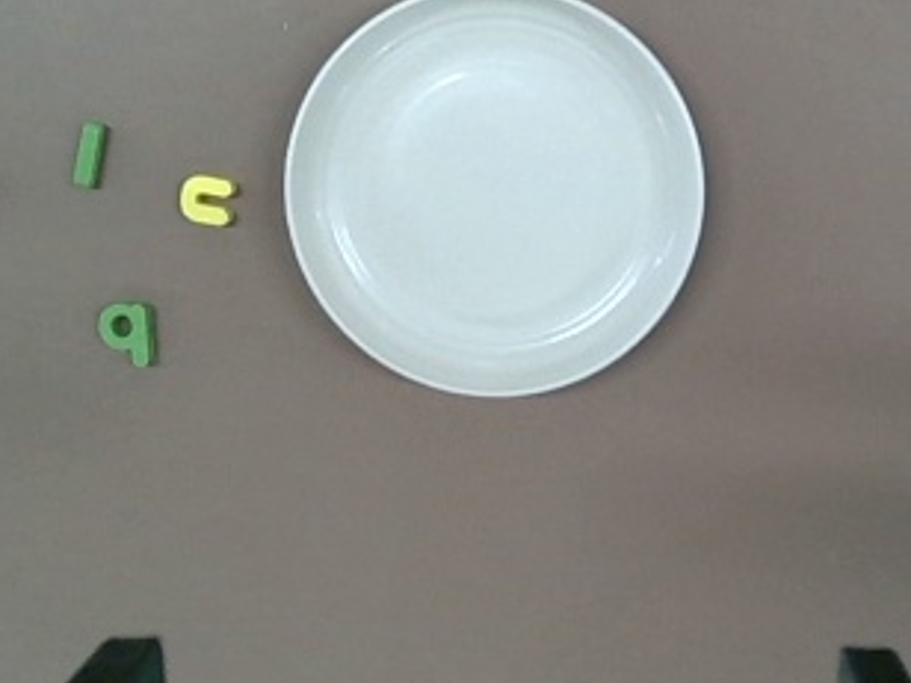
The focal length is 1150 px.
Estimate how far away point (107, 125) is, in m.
0.56
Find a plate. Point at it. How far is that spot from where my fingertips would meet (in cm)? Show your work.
Where the fingertips would meet: pixel (511, 672), depth ≈ 16.4 cm
Plate: pixel (492, 170), depth ≈ 56.0 cm
Ahead = object depth − fingertip depth = 56.0 − 16.4 = 39.6 cm
Right of the fingertips ≈ -3.5 cm
Down from the fingertips ≈ -10.2 cm
Distance = √(ahead² + right² + down²) = √(39.6² + (-3.5)² + (-10.2)²) = 41.0 cm
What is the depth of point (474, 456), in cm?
59.1
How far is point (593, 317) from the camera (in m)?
0.57
